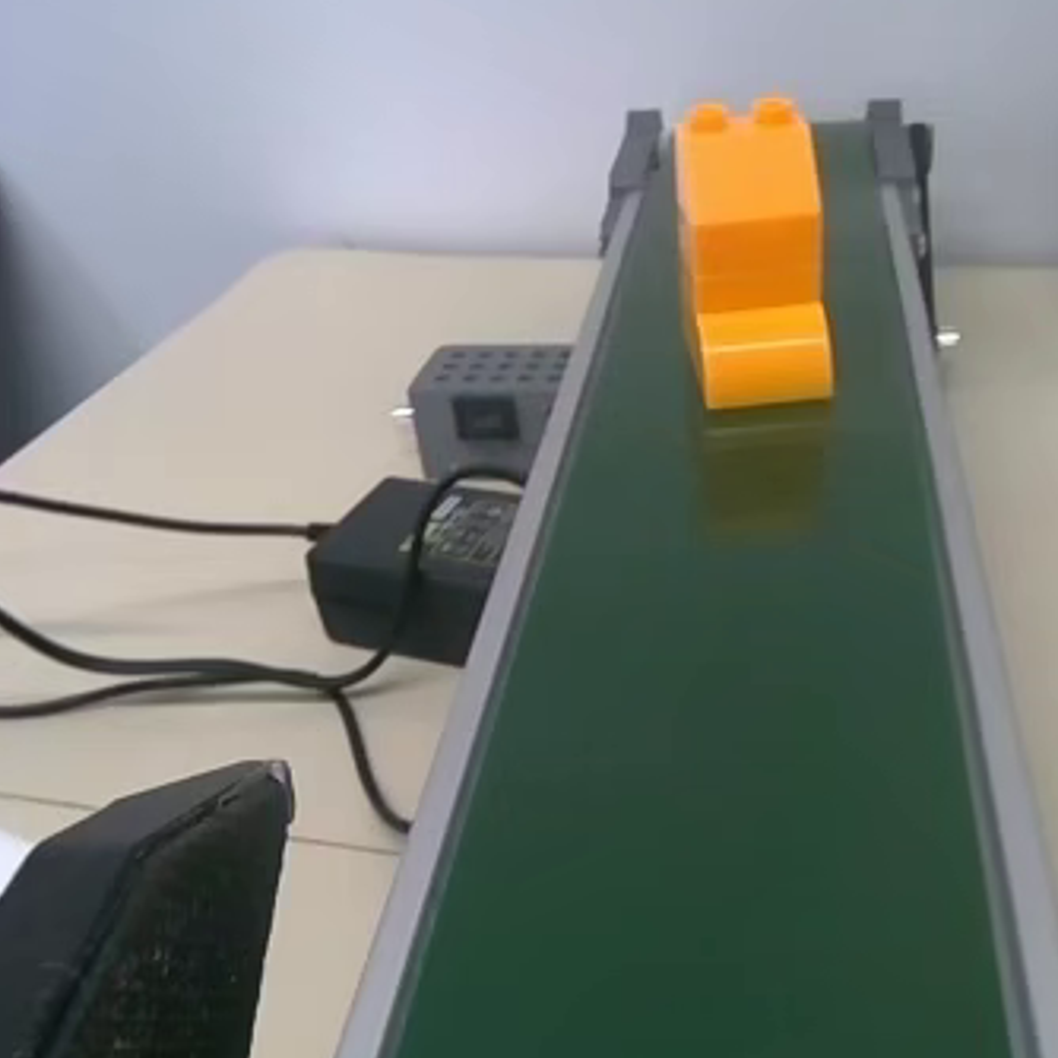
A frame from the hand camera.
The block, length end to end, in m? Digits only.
0.072
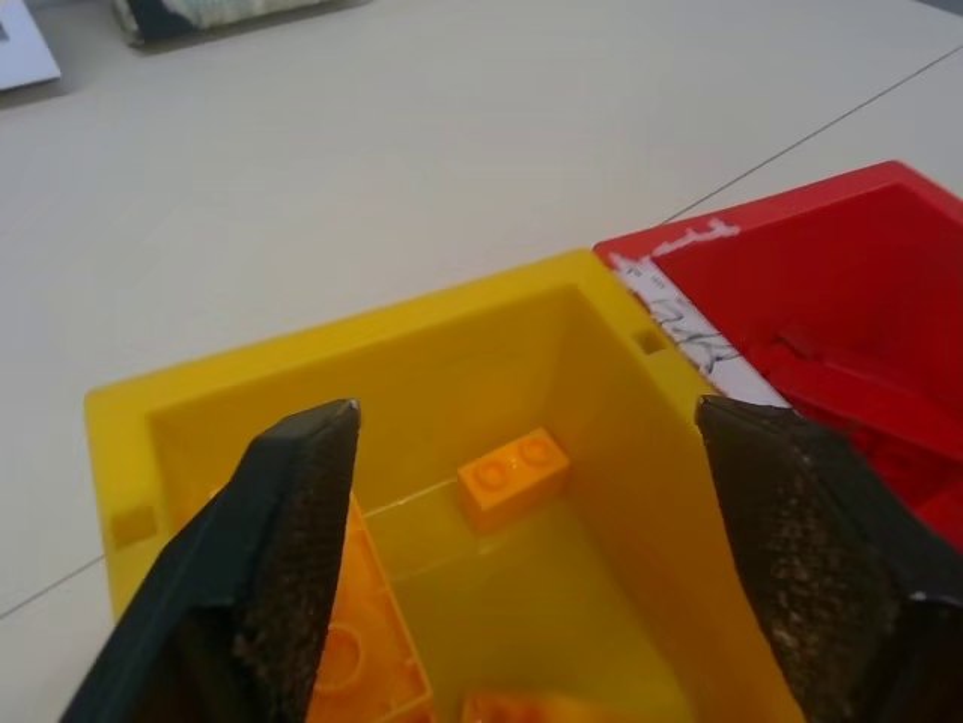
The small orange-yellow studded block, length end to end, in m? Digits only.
0.034
